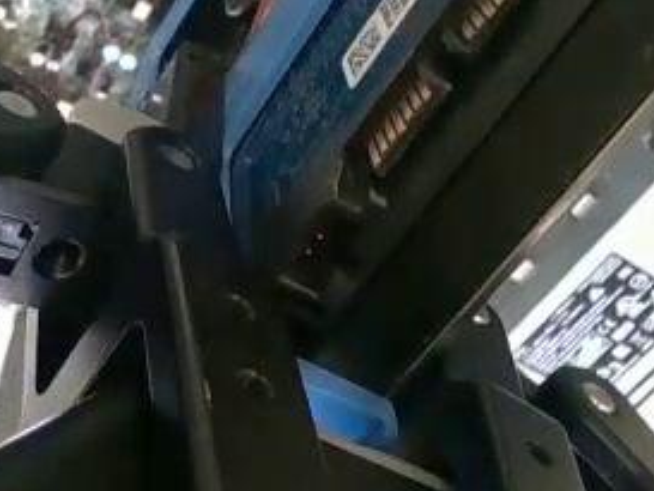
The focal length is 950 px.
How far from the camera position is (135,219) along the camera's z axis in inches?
4.07

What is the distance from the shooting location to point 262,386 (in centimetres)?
8.6

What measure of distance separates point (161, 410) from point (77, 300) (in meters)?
0.031

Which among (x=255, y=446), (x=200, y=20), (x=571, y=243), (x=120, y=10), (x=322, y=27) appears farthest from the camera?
(x=120, y=10)

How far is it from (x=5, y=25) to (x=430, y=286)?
1.302 ft

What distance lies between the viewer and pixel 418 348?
11.5 centimetres

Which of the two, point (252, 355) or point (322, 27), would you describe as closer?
point (252, 355)

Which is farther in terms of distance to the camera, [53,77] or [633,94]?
[53,77]

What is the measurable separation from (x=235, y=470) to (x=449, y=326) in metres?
0.045

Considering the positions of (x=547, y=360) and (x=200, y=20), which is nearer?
(x=200, y=20)

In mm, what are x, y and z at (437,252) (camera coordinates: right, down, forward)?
(12, 1, 109)

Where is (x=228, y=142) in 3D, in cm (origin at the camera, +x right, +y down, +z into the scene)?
(-1.4, -1.5, 13.5)

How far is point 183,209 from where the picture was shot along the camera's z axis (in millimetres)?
106

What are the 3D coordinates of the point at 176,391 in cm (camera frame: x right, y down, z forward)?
(-1.3, 1.2, 8.1)

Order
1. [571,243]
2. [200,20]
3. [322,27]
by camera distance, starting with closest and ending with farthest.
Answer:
[322,27] < [200,20] < [571,243]

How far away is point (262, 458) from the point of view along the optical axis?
7.8 centimetres

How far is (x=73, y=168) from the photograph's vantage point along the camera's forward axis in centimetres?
11.2

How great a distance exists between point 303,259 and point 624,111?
39 mm

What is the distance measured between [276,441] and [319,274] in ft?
0.117

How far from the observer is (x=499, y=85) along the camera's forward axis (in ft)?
0.329

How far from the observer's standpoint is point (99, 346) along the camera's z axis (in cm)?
10.0

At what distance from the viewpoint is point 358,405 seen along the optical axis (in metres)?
0.115

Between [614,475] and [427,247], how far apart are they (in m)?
0.035
